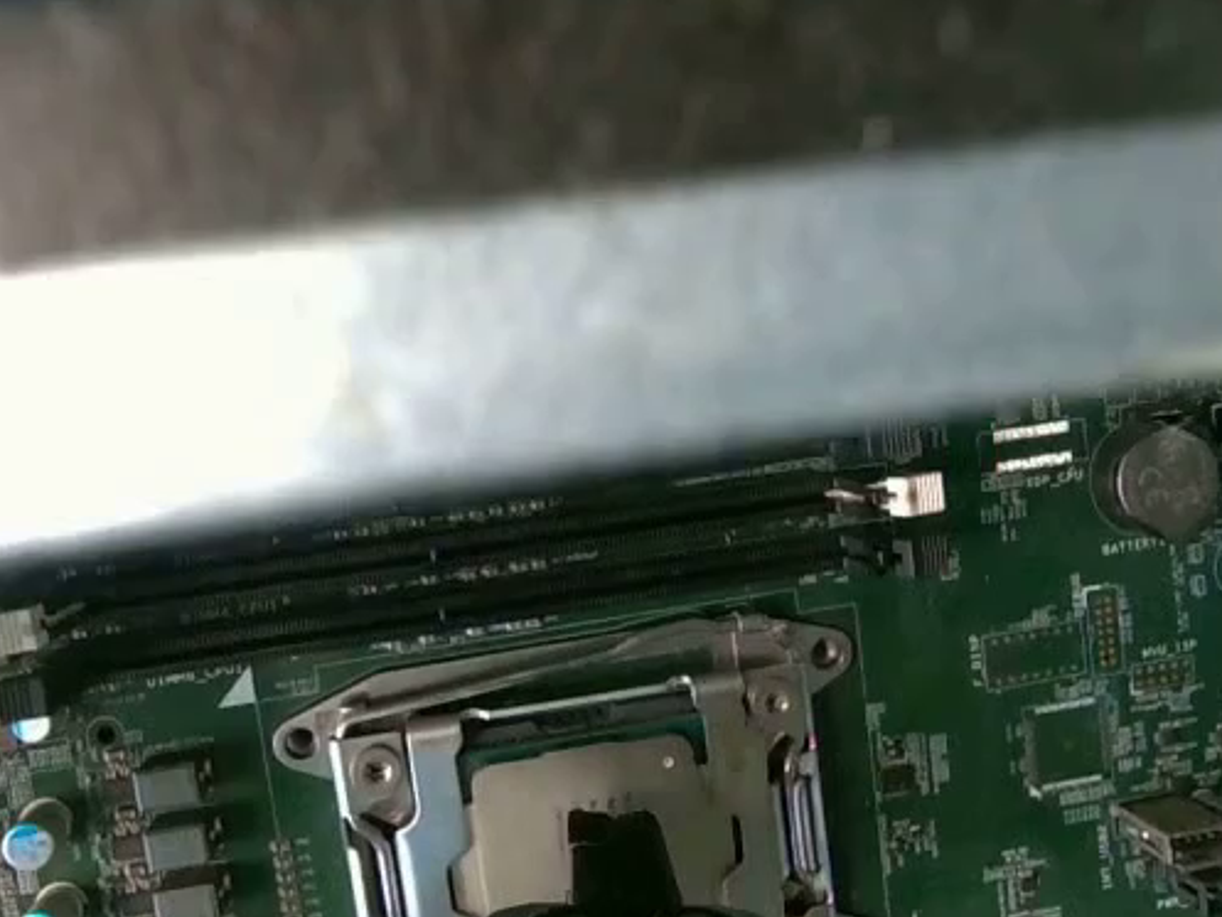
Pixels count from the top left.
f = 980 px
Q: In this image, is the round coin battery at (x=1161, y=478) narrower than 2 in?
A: Yes.
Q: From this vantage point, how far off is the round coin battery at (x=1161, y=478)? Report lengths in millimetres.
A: Approx. 175 mm.
